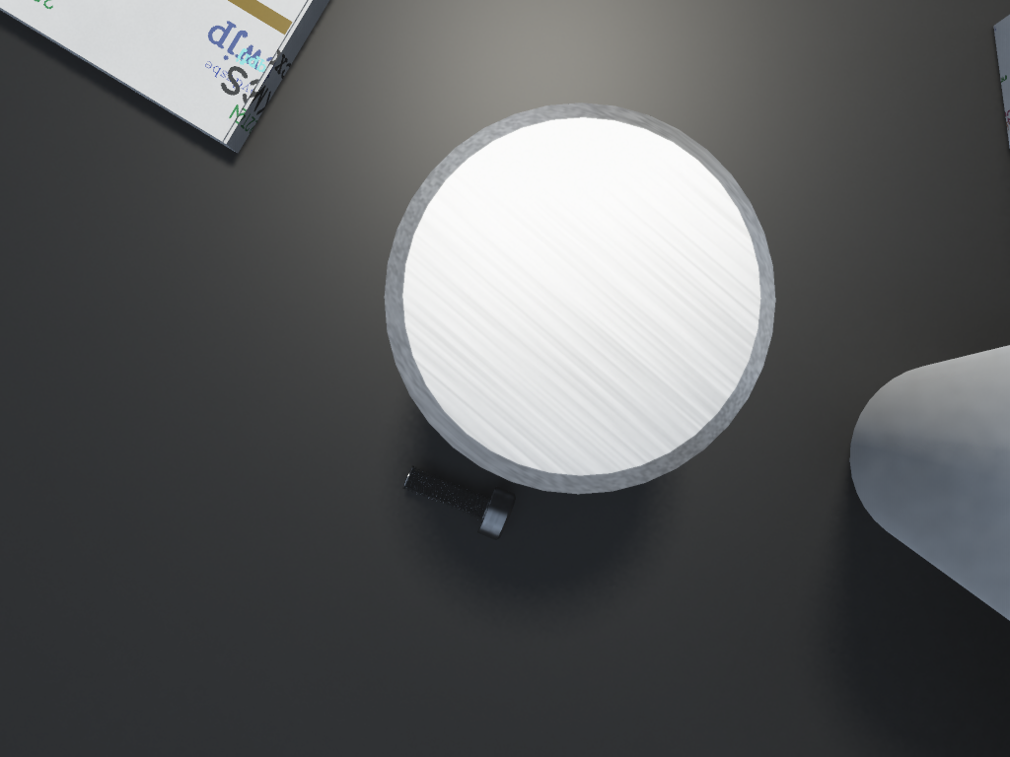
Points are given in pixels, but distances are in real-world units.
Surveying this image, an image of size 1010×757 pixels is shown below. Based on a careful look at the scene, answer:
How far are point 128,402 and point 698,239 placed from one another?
19.2cm

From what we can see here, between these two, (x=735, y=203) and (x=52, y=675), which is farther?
(x=52, y=675)

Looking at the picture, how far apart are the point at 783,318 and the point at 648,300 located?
126mm

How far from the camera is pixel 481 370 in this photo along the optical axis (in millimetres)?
158

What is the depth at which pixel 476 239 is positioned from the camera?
157 millimetres

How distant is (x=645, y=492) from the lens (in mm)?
268

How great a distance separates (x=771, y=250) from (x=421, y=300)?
0.150 meters

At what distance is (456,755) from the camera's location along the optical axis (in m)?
0.269

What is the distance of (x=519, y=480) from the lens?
161mm

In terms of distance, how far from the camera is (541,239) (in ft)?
0.516

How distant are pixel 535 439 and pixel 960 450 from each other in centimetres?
10.0

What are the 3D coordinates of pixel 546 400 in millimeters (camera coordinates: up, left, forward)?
(-4, -8, 158)

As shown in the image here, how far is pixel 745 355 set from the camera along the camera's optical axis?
158 millimetres

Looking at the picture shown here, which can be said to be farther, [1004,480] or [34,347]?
[34,347]

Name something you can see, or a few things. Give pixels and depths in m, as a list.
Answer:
- can (580, 298): 0.157 m

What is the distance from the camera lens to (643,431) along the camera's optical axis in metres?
0.158

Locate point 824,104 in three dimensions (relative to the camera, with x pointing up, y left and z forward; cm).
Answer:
(8.6, -10.0, 26.7)
